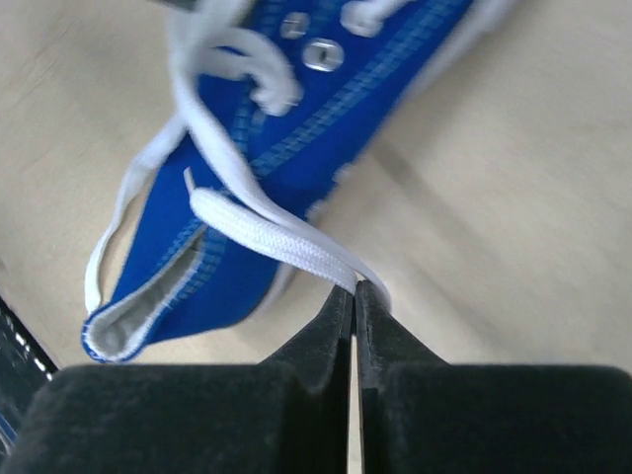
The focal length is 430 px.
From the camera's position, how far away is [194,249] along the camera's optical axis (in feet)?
0.53

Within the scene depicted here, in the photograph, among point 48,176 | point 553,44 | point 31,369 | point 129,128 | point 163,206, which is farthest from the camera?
point 31,369

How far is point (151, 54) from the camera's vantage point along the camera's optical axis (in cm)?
21.9

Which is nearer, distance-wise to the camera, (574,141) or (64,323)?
(574,141)

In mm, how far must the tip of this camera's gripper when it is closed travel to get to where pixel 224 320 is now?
55

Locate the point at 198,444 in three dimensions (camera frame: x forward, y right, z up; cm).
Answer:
(3.2, -0.8, -1.5)

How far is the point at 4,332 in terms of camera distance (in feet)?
0.97

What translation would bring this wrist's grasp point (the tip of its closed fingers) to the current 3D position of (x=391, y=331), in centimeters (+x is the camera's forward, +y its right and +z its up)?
(-5.3, 0.4, -0.4)

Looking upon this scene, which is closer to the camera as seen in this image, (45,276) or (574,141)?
(574,141)

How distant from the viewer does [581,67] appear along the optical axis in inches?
5.79

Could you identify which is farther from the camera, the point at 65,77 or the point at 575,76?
the point at 65,77

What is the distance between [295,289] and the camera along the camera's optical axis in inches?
8.21

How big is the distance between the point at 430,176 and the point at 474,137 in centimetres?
2.3

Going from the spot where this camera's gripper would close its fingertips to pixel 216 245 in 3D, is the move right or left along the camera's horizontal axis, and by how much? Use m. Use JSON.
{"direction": "left", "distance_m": 0.045}

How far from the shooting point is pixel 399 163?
179 mm

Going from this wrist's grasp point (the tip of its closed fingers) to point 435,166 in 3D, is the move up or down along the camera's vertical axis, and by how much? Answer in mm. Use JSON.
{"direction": "up", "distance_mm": 47}

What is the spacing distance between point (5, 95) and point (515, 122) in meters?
0.28

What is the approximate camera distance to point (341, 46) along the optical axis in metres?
0.13

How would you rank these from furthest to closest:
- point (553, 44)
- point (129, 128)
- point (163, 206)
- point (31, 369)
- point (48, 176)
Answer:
1. point (31, 369)
2. point (48, 176)
3. point (129, 128)
4. point (163, 206)
5. point (553, 44)

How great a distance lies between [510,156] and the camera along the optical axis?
161mm

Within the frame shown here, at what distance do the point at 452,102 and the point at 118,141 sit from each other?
0.17m

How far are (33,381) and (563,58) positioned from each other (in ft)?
1.13

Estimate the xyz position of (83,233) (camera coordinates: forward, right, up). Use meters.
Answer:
(0.257, -0.131, 0.002)

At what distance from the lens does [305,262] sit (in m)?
0.13

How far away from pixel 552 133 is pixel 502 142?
0.72 inches

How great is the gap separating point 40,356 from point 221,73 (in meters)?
0.24

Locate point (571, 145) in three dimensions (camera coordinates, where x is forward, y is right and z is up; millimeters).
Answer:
(152, 96, 34)
